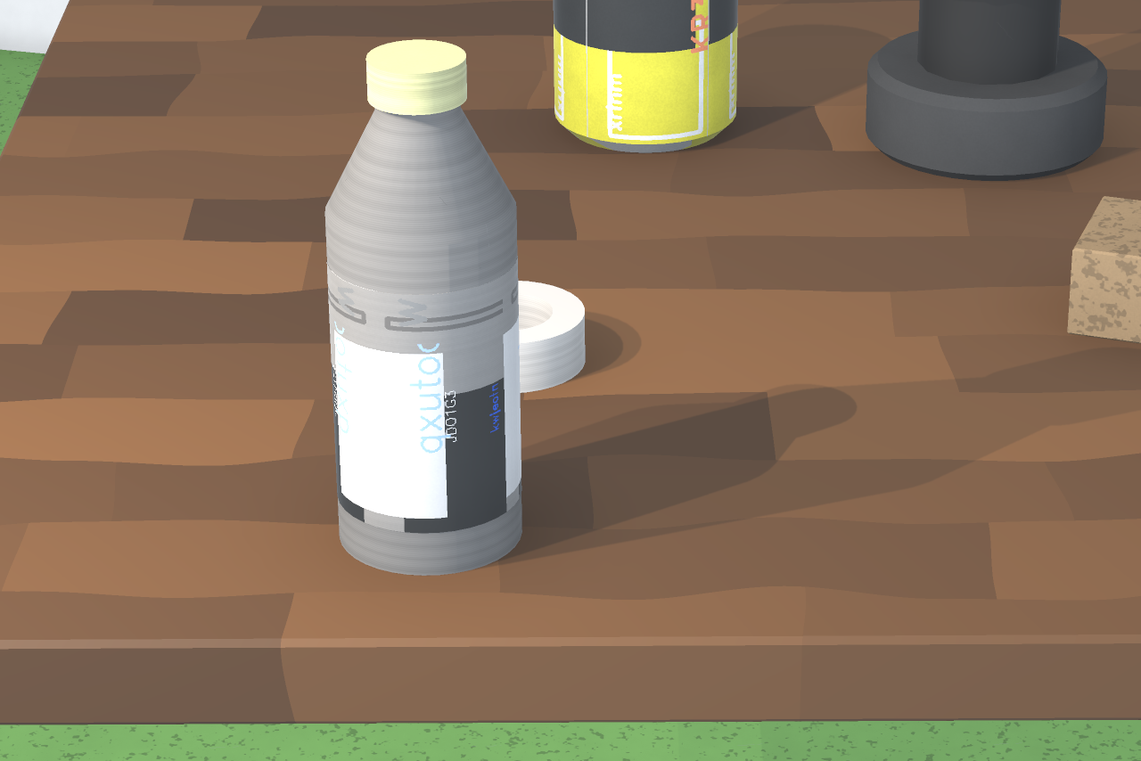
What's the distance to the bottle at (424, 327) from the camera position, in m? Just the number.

0.98

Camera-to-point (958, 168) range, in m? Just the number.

1.30

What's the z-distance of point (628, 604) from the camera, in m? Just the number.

1.00

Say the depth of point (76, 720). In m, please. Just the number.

0.99

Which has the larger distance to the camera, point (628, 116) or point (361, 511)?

point (628, 116)

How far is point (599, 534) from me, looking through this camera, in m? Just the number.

1.04

